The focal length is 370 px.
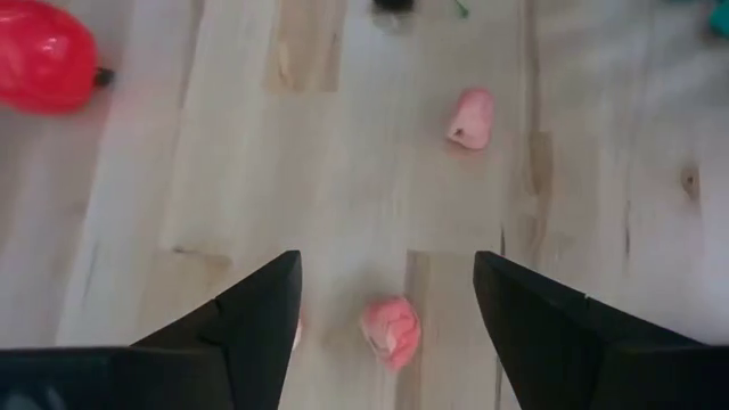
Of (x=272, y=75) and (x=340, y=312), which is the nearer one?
(x=340, y=312)

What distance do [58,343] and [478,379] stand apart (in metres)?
0.211

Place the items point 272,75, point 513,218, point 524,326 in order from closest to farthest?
point 524,326, point 513,218, point 272,75

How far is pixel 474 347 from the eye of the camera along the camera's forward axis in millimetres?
167

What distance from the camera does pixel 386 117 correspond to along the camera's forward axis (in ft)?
0.632

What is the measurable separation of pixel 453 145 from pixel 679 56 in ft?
0.392

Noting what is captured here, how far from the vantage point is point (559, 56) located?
18.8 centimetres

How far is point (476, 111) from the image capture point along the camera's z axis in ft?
0.545

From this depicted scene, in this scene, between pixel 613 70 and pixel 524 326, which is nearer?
pixel 524 326

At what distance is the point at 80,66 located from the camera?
192mm

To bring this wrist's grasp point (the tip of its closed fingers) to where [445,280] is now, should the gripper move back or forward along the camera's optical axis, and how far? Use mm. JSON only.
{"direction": "forward", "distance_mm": 65}

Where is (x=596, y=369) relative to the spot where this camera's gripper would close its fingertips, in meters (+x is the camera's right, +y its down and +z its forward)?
(0.028, 0.009, -0.048)

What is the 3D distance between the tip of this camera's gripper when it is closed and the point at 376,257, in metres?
0.071

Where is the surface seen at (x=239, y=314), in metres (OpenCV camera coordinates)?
(-0.023, 0.020, 0.067)

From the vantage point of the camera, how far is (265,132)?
199 mm

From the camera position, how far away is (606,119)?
0.179 m

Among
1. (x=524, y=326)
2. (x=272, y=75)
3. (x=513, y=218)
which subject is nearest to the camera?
(x=524, y=326)

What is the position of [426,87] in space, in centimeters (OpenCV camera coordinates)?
(3.2, -6.1, 19.3)

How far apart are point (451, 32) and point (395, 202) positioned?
97mm

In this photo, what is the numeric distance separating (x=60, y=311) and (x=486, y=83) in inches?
9.94

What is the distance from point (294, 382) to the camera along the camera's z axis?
0.173 meters

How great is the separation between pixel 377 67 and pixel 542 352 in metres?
0.164

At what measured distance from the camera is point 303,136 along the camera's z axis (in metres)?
0.196

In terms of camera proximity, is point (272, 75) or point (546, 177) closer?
point (546, 177)

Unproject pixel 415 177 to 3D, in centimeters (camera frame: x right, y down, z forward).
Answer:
(2.5, -1.3, 18.5)

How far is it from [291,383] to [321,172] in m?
0.103

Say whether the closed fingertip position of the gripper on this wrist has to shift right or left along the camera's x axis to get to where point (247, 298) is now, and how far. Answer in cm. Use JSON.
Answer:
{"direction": "left", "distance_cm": 3.4}
